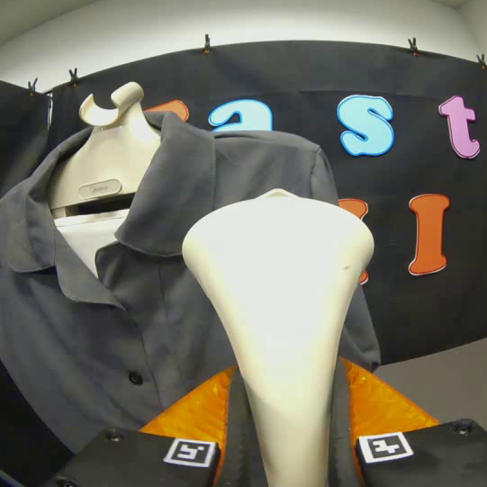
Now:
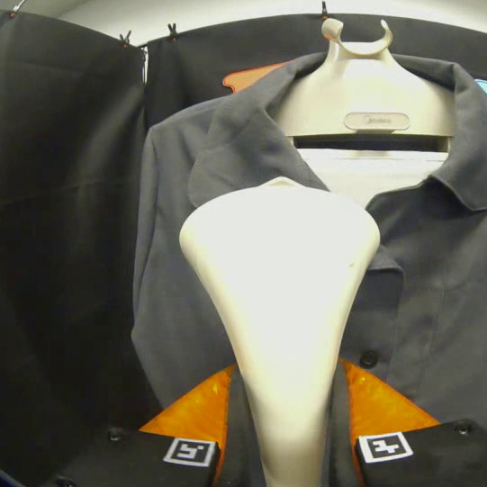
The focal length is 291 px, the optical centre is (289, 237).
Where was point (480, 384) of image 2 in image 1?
hidden
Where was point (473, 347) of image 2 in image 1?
hidden
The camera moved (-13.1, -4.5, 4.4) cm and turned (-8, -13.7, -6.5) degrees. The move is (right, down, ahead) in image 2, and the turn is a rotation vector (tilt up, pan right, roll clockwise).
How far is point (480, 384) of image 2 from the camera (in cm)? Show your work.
In image 1: hidden, so can't triangulate
Depth by eye ~ 19.3 cm
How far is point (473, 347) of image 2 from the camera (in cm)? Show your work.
In image 1: hidden, so can't triangulate
Depth by eye ~ 19.5 cm
